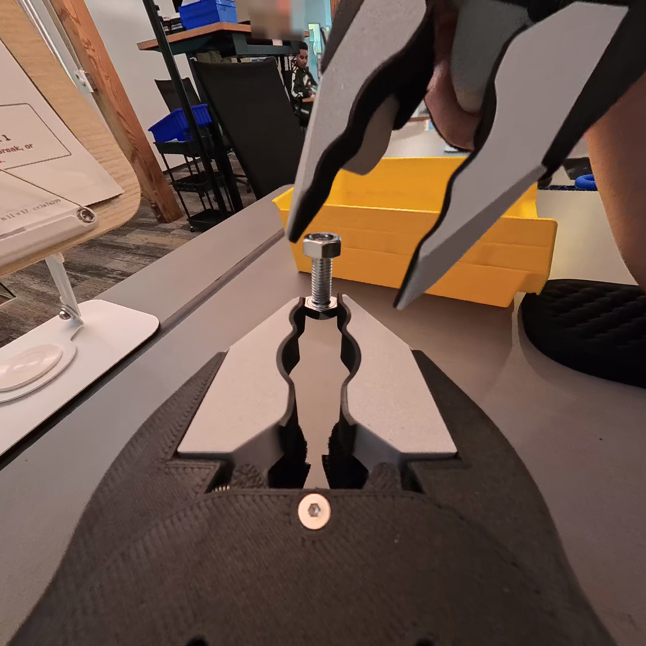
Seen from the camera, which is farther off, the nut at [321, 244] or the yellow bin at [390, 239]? The yellow bin is more distant.
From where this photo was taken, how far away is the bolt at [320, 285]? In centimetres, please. That's 12.8cm.
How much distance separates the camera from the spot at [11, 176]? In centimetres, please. 20.3cm or so.
